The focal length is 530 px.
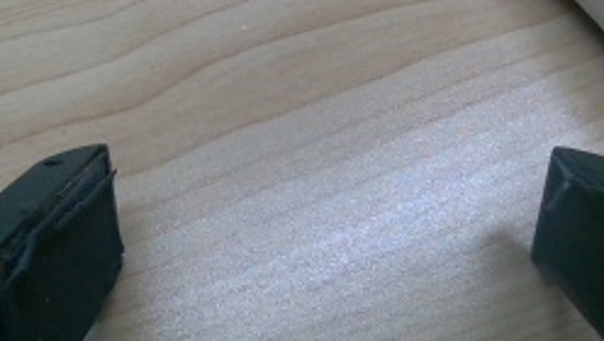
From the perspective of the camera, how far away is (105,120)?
0.116m

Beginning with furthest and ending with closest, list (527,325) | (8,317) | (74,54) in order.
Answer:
(74,54)
(527,325)
(8,317)

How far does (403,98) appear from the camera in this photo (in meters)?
0.121

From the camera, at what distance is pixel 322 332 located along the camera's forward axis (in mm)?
98

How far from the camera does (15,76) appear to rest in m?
0.121

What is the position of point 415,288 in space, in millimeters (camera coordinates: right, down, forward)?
(22, 23, 103)

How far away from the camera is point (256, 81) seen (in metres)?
0.122

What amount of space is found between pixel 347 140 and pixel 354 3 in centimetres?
3.9

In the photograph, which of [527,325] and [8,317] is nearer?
[8,317]

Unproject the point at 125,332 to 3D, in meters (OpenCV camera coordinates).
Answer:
(-0.033, 0.030, 0.097)

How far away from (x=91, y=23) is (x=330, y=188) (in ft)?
0.234

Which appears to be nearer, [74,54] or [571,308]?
[571,308]

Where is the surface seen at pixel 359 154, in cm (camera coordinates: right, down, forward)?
(1.2, -0.3, 11.4)

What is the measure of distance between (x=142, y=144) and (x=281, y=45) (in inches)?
1.58

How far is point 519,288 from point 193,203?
0.221ft

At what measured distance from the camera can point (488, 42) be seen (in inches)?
5.06

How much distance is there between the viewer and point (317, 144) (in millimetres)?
115

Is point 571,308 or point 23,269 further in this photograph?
point 571,308

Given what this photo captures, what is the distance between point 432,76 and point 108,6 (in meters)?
0.080

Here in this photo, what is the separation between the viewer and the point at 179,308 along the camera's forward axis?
0.100 metres

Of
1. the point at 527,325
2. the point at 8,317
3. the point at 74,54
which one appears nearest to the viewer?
the point at 8,317

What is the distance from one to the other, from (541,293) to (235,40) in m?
0.087

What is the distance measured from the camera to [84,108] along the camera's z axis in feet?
0.385
